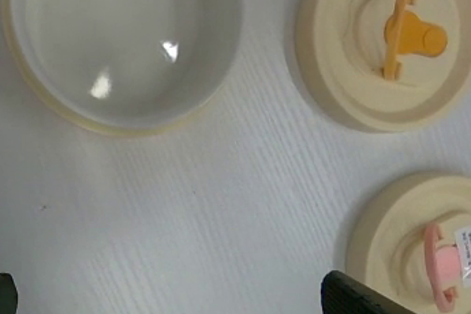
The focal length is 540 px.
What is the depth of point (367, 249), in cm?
32.8
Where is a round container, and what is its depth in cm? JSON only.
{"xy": [123, 6], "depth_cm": 28.2}
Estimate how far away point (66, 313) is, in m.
0.307
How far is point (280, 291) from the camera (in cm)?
33.4
